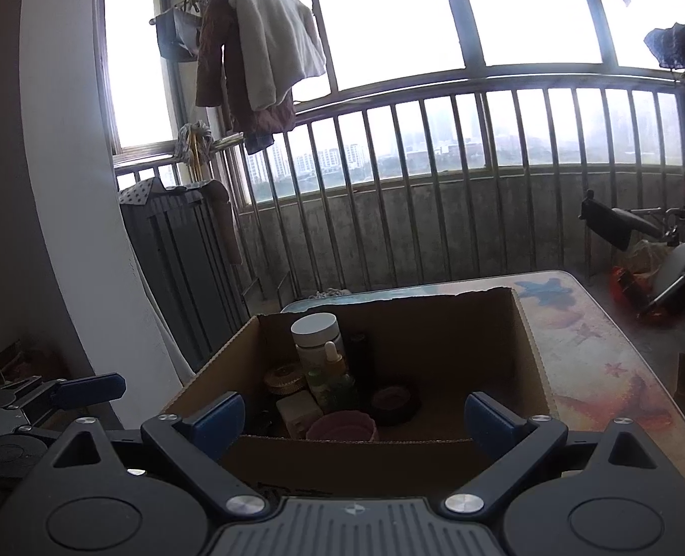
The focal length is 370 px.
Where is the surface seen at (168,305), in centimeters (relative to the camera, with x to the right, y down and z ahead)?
(-59.9, 8.7, 118.5)

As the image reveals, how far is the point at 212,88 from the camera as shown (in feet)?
3.840

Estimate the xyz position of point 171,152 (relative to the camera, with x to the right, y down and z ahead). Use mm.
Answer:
(-943, -701, 1826)

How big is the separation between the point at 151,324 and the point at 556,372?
3.548ft

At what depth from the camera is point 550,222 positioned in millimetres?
1465

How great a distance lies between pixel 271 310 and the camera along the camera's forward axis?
6.028 ft

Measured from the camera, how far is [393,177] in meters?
1.699

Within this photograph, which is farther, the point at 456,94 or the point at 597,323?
the point at 456,94

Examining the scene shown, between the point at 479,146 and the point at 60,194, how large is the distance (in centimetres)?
155.0

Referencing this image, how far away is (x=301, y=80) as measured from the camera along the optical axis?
119.0 cm

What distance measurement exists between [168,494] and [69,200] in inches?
40.76

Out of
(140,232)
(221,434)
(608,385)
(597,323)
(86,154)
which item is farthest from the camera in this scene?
(140,232)

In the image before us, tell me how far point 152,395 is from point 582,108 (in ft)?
6.271

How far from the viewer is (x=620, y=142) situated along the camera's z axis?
1174 millimetres

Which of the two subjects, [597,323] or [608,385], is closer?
[608,385]

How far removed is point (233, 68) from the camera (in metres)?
1.157

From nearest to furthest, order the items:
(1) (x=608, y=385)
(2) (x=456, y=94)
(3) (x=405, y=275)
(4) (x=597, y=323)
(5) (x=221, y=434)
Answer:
(5) (x=221, y=434) → (1) (x=608, y=385) → (4) (x=597, y=323) → (2) (x=456, y=94) → (3) (x=405, y=275)

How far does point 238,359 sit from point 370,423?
0.159 m

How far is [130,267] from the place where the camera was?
987 millimetres

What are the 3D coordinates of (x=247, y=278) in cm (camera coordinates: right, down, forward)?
(-55.3, -0.1, 213.3)

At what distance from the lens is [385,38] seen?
1547mm

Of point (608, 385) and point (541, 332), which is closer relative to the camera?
point (608, 385)

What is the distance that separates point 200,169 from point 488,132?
1.455m
